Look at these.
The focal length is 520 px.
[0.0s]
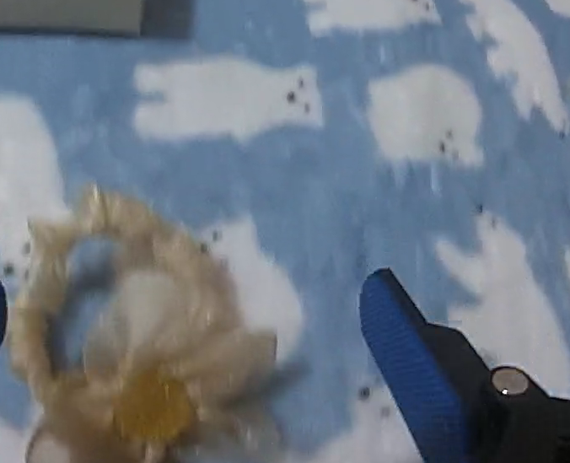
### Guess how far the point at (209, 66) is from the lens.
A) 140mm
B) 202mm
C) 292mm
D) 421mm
B

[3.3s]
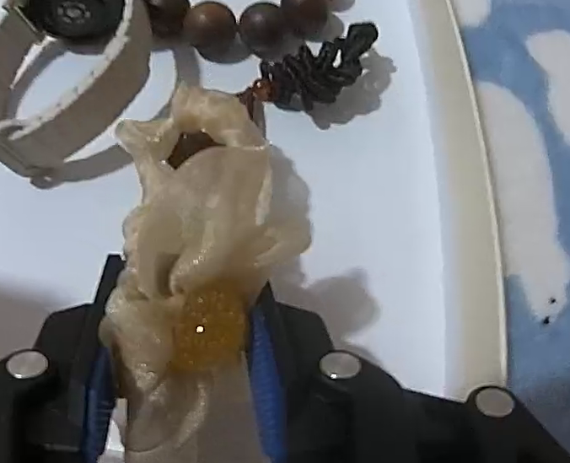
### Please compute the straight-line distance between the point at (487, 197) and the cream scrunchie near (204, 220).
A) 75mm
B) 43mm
A

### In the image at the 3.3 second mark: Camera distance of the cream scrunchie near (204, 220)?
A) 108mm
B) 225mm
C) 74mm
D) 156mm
A

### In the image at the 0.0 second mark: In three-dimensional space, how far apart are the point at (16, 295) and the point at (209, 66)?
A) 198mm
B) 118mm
B

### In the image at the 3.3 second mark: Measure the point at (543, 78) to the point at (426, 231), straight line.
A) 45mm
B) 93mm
B

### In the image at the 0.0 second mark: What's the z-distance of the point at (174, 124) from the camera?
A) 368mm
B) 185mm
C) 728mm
B

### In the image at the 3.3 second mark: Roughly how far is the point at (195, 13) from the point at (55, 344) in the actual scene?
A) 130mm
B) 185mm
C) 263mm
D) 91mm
A

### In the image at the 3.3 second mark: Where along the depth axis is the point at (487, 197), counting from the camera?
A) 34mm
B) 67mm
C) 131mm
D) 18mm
C

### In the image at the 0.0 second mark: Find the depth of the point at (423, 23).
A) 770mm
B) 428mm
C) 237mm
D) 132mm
C

